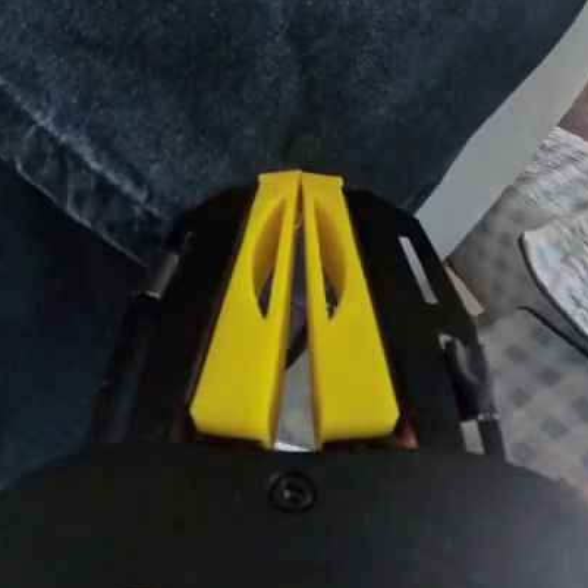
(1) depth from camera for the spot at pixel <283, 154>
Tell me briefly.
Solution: About 160 millimetres.
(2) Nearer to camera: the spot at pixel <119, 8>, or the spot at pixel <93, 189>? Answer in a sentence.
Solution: Pretty sure it's the spot at pixel <119, 8>.
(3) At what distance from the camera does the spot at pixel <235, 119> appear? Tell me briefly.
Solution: Maybe 145 millimetres.
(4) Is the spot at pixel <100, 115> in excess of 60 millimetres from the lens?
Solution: yes
